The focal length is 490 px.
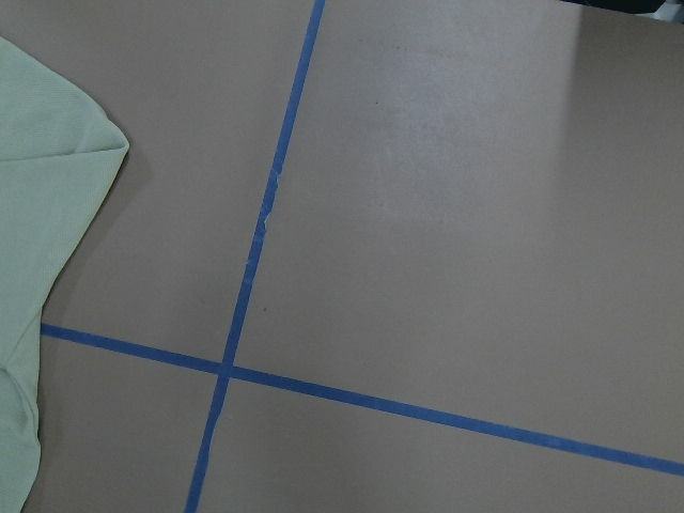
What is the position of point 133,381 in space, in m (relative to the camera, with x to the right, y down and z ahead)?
(-0.179, 0.107, 0.420)

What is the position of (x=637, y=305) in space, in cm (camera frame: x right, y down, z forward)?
(25.3, 4.3, 42.4)

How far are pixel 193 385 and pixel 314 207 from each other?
0.606ft

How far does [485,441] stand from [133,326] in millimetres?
314

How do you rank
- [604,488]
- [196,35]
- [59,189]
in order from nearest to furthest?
[604,488]
[59,189]
[196,35]

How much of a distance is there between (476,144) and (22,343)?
1.404 ft

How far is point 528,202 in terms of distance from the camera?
0.440 metres

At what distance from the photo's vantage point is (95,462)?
410 millimetres

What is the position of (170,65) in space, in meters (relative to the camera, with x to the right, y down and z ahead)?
(-0.164, -0.179, 0.467)

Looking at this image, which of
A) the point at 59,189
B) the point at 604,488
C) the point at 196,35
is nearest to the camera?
the point at 604,488

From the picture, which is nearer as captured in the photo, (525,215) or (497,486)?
(497,486)

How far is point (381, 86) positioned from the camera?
46.0cm

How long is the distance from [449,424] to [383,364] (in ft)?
0.239

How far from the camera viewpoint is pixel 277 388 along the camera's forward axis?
418mm

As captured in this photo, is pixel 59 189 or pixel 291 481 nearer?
pixel 291 481

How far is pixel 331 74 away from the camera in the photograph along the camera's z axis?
46.3cm

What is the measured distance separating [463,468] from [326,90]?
13.88 inches

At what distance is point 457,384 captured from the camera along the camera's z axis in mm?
416

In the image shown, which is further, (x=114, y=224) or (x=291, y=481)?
(x=114, y=224)

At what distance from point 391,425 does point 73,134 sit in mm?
388

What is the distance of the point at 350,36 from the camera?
469 mm

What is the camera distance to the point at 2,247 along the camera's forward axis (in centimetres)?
43.9

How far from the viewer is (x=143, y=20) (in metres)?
0.475
